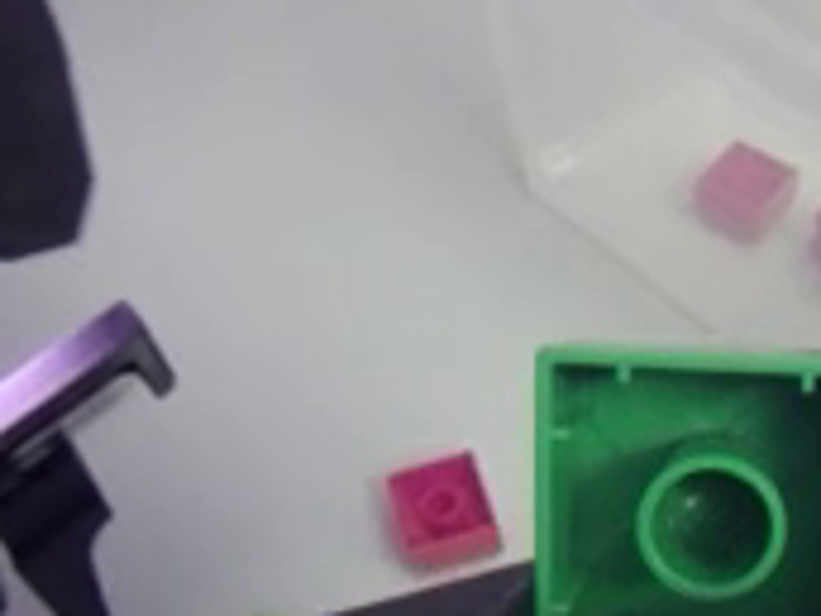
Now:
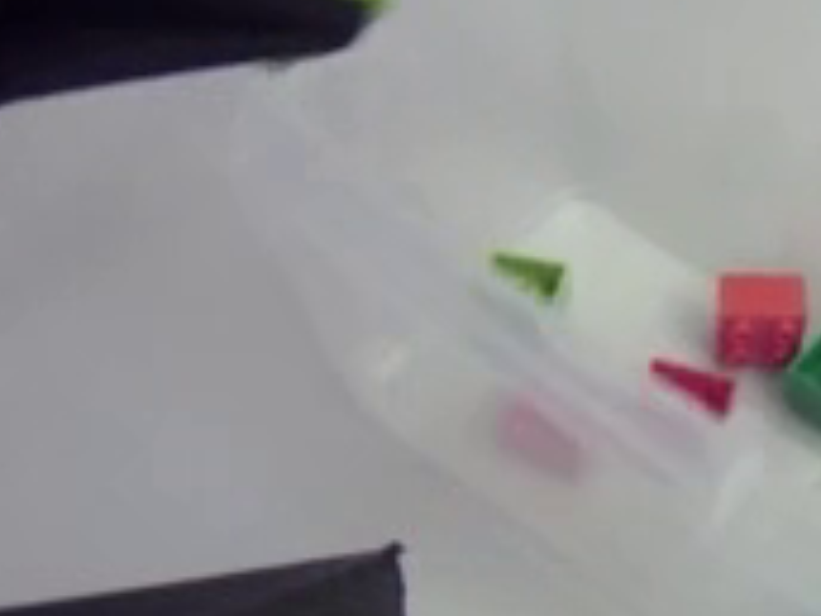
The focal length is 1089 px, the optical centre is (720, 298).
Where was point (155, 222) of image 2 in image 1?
[355, 47]
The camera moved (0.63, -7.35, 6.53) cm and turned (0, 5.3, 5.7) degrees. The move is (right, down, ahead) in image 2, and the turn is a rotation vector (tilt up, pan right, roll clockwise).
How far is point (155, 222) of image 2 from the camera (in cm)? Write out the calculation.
In image 1: (355, 47)
Lens distortion: too large to triangulate
Depth ≈ 44.4 cm
